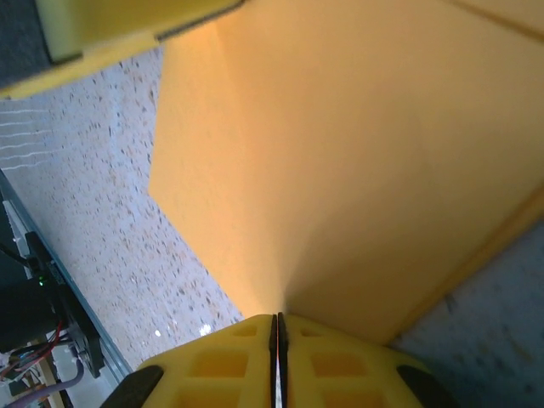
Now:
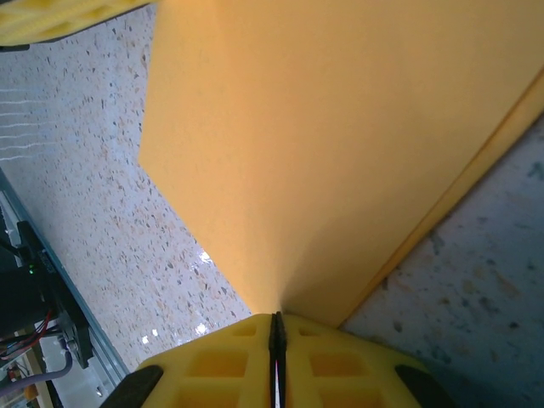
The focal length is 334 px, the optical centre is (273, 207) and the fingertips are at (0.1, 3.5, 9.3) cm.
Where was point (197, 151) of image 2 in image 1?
[208, 189]
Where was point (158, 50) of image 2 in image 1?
[166, 89]
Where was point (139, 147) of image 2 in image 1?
[148, 177]
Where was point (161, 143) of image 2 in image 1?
[170, 176]
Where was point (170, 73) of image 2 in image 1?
[179, 112]
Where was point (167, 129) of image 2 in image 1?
[176, 164]
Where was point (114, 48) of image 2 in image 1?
[121, 80]
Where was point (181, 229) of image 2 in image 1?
[192, 259]
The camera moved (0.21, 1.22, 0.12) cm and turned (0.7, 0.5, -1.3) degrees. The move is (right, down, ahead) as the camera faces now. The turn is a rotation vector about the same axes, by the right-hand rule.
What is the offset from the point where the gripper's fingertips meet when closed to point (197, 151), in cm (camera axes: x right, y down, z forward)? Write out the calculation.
Same point in image 1: (208, 189)
Lens distortion: small
Without the rotation = (208, 189) rotated by (-0.7, -0.5, 1.3) degrees = (205, 192)
Parallax in y = 192 - 151 = 41 px
Pixels from centre = 192 - 207 = -15 px
Depth = (focal length * move down - pixels from centre * move ahead) / parallax = (334 * 1.22 - (-15) * 0.12) / 41 = (407.48 - (-1.8)) / 41 = 409.28 / 41 = 10.0 cm
Right of the camera = (x - centre x) * depth / focal length = (197 - 273) * 10.0 / 334 = -2.3 cm
Down from the camera = (y - centre y) * depth / focal length = (151 - 207) * 10.0 / 334 = -1.7 cm
From the fingertips = (right, down, depth) - fingertips = (-2.3, -1.7, 10.0) - (0.1, 3.5, 9.3) = (-2.4, -5.2, 0.7) cm
Between the fingers? no
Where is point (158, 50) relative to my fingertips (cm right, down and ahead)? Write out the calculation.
Same point in image 1: (166, 89)
Lens distortion: small
Without the rotation = (166, 89) rotated by (-0.7, -0.5, 1.3) degrees = (166, 91)
Parallax in y = 91 - 50 = 41 px
Pixels from centre = 91 - 207 = -116 px
Depth = (focal length * move down - pixels from centre * move ahead) / parallax = (334 * 1.22 - (-116) * 0.12) / 41 = (407.48 - (-13.92)) / 41 = 421.4 / 41 = 10.3 cm
Right of the camera = (x - centre x) * depth / focal length = (158 - 273) * 10.3 / 334 = -3.5 cm
Down from the camera = (y - centre y) * depth / focal length = (50 - 207) * 10.3 / 334 = -4.8 cm
From the fingertips = (right, down, depth) - fingertips = (-3.5, -4.8, 10.3) - (0.1, 3.5, 9.3) = (-3.6, -8.3, 1.0) cm
Between the fingers? no
